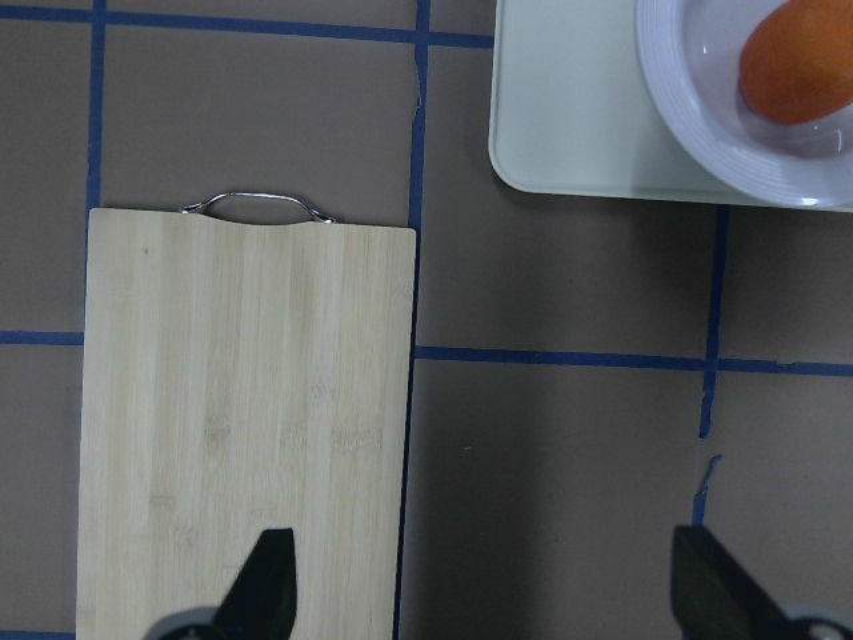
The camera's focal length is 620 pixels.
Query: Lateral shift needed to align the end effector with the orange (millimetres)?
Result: 209 millimetres to the right
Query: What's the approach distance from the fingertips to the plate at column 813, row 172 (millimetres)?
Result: 239 millimetres
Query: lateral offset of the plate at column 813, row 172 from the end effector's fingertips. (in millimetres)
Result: 223 millimetres to the right
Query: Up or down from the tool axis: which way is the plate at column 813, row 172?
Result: up
